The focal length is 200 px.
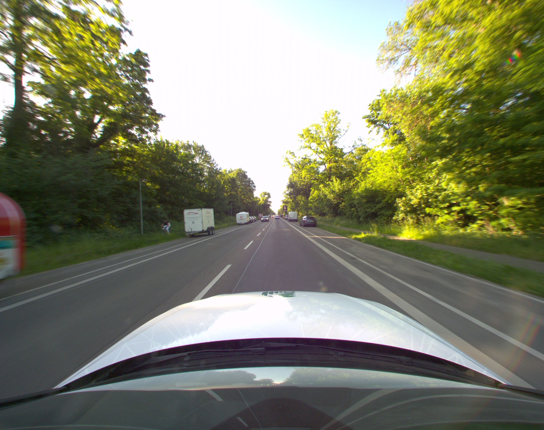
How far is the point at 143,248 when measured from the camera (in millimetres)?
11516

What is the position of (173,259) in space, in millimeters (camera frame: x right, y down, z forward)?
(-3938, 1720, 7830)

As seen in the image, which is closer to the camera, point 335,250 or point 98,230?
point 335,250

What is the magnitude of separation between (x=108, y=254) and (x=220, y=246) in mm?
5216

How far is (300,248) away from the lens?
9.07m

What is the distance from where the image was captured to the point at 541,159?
8693mm

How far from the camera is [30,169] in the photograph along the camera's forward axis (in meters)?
10.1

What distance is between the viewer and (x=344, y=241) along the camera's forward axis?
1179 cm

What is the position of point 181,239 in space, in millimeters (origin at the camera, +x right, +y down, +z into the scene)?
(-7352, 1963, 15803)

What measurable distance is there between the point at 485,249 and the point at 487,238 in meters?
1.39

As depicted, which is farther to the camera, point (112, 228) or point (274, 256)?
point (112, 228)

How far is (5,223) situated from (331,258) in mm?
8275

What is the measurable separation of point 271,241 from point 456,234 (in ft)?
33.2

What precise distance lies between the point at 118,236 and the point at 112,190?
12.2ft

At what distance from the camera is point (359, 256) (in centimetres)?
742

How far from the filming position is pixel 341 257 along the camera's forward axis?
7409 millimetres

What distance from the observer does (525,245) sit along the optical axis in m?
7.80

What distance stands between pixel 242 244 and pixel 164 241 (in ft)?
23.5

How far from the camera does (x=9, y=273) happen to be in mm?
4384

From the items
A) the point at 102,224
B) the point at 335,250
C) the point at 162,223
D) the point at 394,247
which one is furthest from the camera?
the point at 162,223

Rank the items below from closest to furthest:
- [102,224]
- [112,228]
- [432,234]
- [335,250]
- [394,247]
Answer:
1. [335,250]
2. [394,247]
3. [432,234]
4. [102,224]
5. [112,228]

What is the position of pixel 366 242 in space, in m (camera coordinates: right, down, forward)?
(5.06, 1.56, 11.31)

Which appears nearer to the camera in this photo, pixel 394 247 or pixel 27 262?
pixel 27 262
